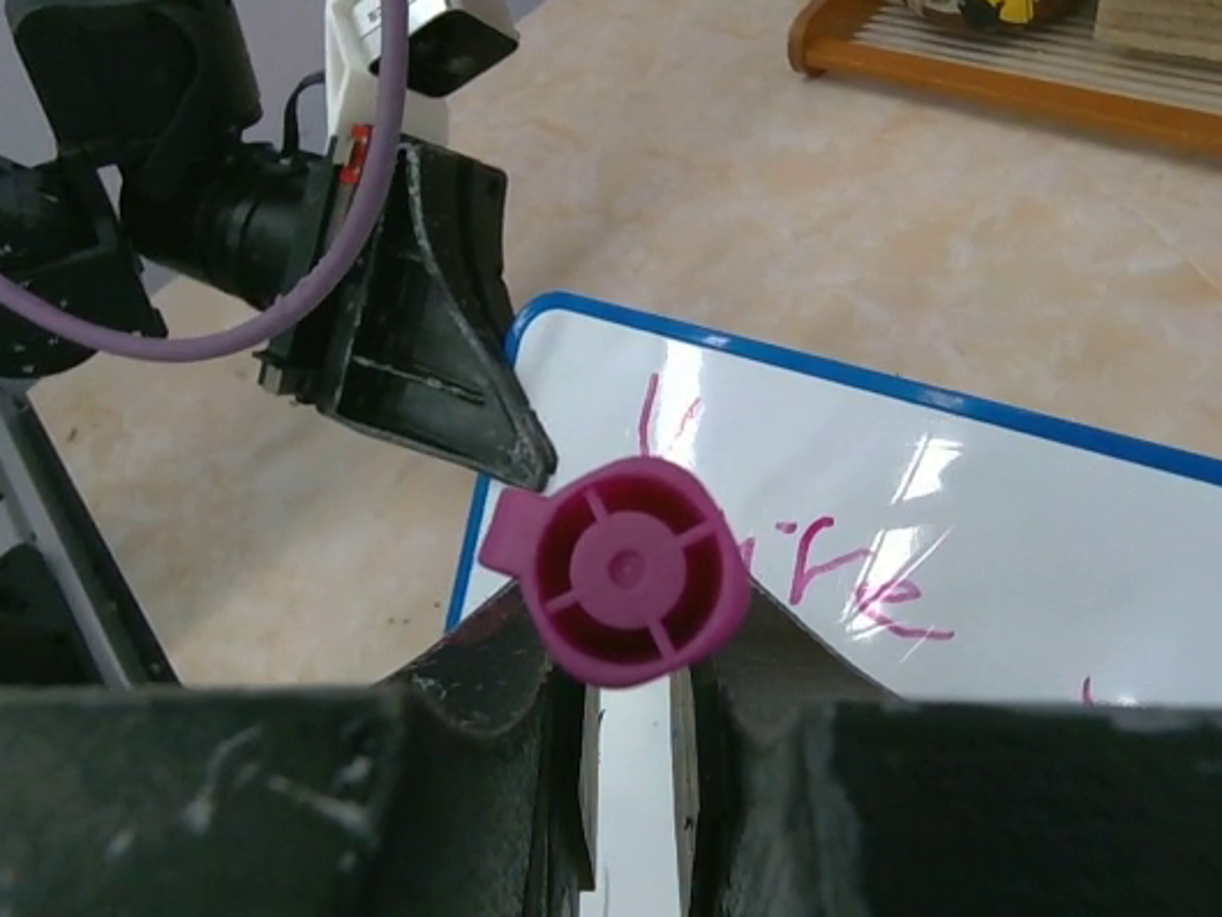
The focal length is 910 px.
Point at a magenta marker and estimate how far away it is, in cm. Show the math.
Position in the image: (622, 569)
Edges: (528, 606), (728, 528)
Size in the image = √((728 - 528)² + (606 - 528)²) = 215 px
Physical size ≈ 1.8 cm
Depth = focal length × physical size / size in the image = 910 × 1.8 / 215 = 7.6 cm
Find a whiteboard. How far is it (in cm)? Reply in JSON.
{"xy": [1130, 615], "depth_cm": 21.3}
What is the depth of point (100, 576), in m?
0.492
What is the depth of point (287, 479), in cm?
49.2
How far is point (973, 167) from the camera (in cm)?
49.2
